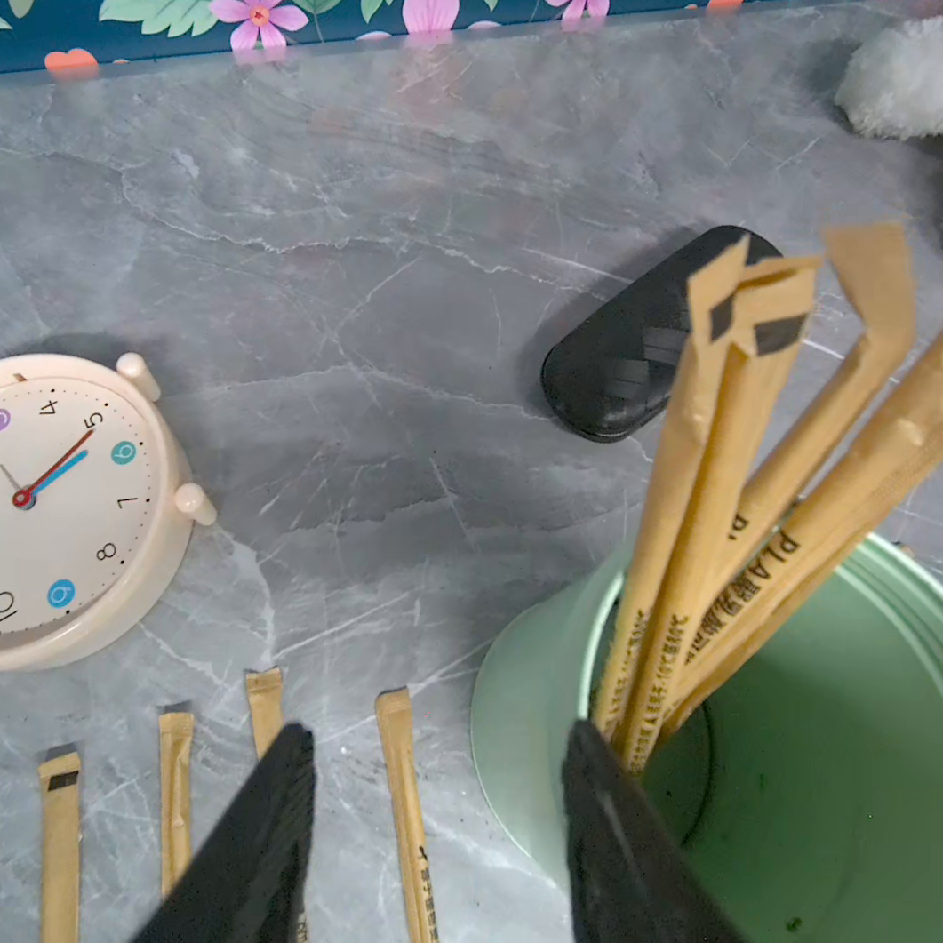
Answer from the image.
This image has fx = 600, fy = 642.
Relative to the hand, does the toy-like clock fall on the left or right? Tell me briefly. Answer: From what I can see, left.
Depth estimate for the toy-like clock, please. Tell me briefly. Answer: 250 mm.
